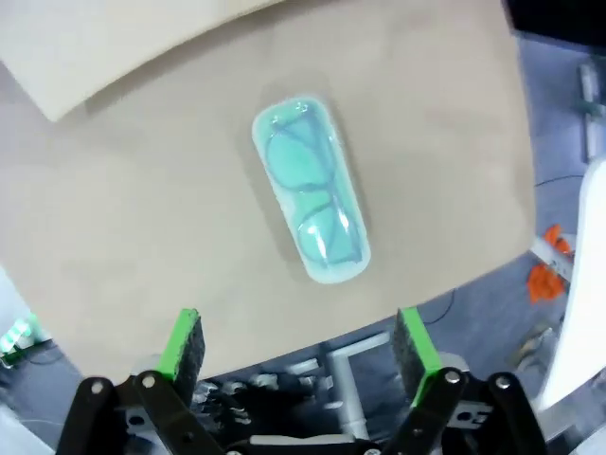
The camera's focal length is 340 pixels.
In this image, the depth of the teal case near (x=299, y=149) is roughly 25.5 centimeters.
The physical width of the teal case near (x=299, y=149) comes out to 6.0 centimeters.
